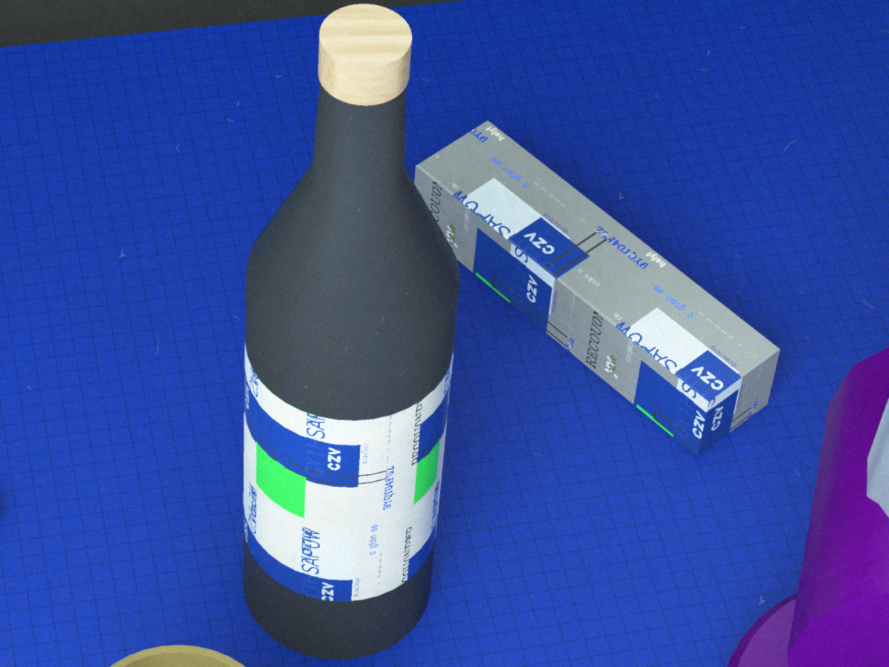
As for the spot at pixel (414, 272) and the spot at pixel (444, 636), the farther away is the spot at pixel (444, 636).
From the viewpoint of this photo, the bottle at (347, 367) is 0.971 meters away.
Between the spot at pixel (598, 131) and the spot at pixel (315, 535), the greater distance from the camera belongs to the spot at pixel (598, 131).
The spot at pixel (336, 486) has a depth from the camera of 1.022 meters.
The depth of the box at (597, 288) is 1.193 meters.
